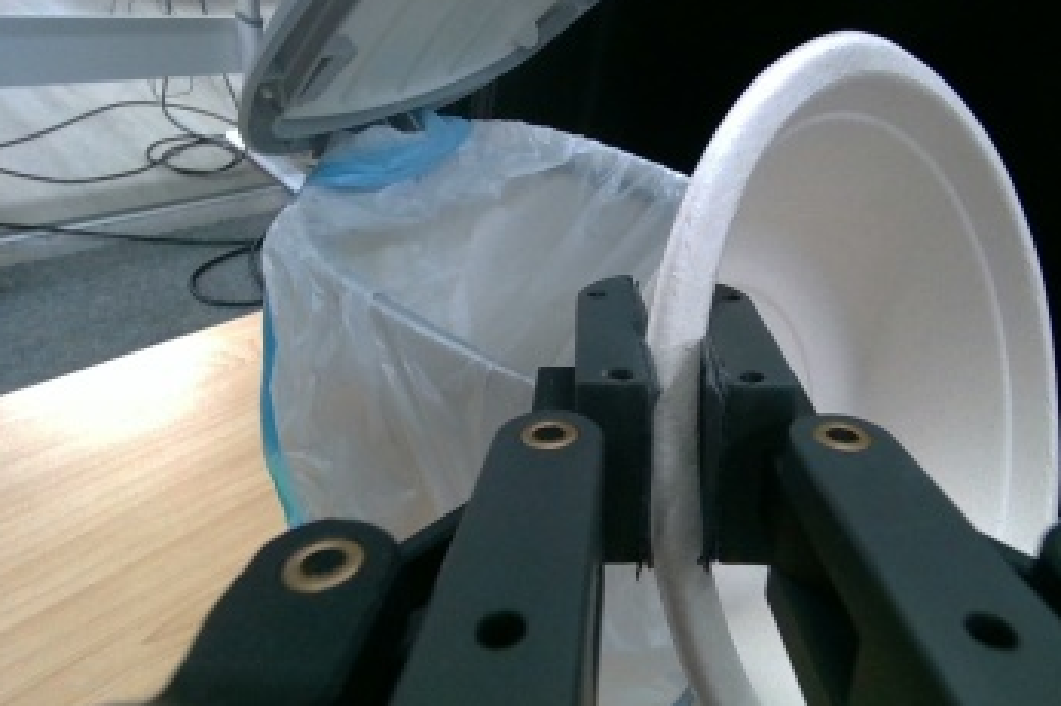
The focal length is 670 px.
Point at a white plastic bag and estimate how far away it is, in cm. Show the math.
Position in the image: (426, 273)
Edges: (275, 473), (559, 132)
Apparent size = sqrt((559 - 275)^2 + (473 - 132)^2) = 444 px
Real size ≈ 20.2 cm
Distance = focal length * real size / apparent size = 670 * 20.2 / 444 = 30.5 cm
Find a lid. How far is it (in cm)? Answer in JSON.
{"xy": [337, 53], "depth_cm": 17.2}
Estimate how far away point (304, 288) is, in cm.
20.2
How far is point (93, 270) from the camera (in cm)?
145.8
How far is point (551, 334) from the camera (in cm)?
37.2
